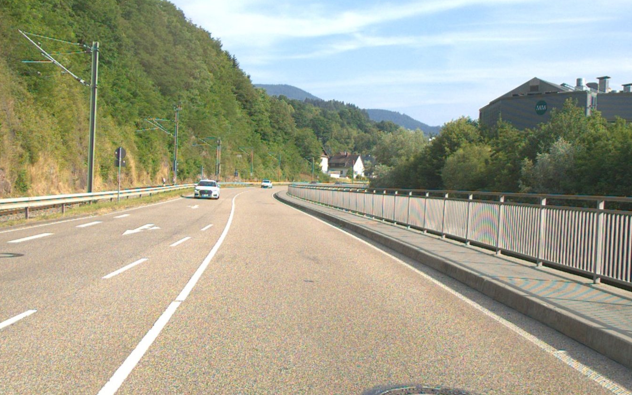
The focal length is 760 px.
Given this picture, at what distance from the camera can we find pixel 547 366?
20.5 feet

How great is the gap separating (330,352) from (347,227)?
17.5m

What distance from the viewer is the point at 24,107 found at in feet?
166

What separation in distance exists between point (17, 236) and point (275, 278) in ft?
29.4

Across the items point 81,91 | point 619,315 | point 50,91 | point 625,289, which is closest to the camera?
point 619,315

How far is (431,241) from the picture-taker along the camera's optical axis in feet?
53.4

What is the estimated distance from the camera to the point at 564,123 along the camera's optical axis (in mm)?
65736

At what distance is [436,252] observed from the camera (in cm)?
1447

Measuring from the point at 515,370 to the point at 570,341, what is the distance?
132cm

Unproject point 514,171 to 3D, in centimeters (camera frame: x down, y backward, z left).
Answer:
(-239, -7544, -1948)

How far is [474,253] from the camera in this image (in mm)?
14106

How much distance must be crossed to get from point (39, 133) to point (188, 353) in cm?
4896

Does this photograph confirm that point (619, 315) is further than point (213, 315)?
No

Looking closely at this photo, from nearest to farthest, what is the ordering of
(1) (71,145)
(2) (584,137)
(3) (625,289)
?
(3) (625,289)
(1) (71,145)
(2) (584,137)

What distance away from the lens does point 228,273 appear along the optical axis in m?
11.9

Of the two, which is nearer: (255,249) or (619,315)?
(619,315)

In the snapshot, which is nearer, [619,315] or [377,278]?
[619,315]

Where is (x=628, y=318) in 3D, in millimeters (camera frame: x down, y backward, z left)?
(1121, -7485, -3031)

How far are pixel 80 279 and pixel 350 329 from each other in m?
4.87

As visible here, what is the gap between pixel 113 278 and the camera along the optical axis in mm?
11086

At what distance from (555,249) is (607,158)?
53350 millimetres

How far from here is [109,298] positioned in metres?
9.35

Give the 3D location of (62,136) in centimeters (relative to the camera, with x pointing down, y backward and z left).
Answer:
(-468, -6085, 2037)
